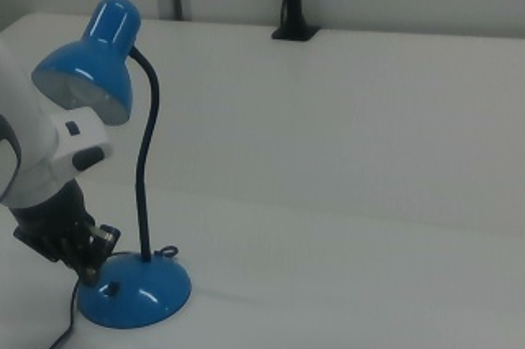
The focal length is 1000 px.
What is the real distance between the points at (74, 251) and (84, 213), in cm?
5.2
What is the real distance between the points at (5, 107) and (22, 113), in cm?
2.2
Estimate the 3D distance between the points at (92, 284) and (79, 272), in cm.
2.3
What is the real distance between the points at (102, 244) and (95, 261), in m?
0.036
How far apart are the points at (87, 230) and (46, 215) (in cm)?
5.7
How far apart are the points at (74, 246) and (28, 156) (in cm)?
15.6
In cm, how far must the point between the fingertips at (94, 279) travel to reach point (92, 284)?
1.4
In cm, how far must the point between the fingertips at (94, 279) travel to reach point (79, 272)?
3.1
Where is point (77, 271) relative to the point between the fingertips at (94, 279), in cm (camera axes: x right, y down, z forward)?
-1.7, -1.0, -2.7
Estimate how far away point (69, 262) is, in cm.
109.8
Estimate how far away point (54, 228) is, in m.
1.009
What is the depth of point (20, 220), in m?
1.010
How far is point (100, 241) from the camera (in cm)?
104.7
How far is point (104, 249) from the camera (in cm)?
103.9
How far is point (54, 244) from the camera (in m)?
1.067
